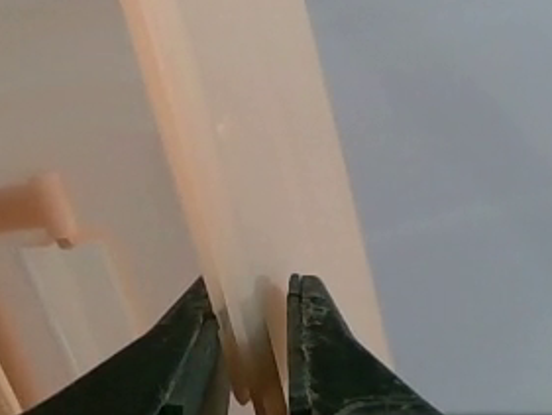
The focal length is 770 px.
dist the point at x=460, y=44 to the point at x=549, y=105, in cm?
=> Around 8.6 centimeters, point to point.
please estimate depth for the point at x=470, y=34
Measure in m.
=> About 0.620 meters.
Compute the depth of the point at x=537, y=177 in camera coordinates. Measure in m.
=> Maybe 0.618 meters.
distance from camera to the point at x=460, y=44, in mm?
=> It's roughly 620 millimeters from the lens.
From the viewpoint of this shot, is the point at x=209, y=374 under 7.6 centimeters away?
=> No.
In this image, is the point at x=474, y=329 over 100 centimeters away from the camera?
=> No.
